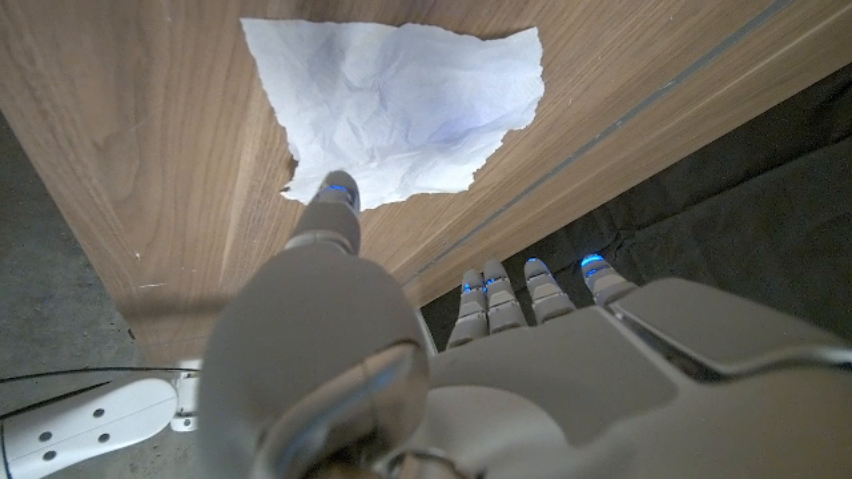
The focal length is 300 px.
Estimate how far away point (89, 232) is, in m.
0.25
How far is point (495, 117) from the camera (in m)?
0.25
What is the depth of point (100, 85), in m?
0.16
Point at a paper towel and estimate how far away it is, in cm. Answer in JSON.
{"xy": [401, 100], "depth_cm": 21.9}
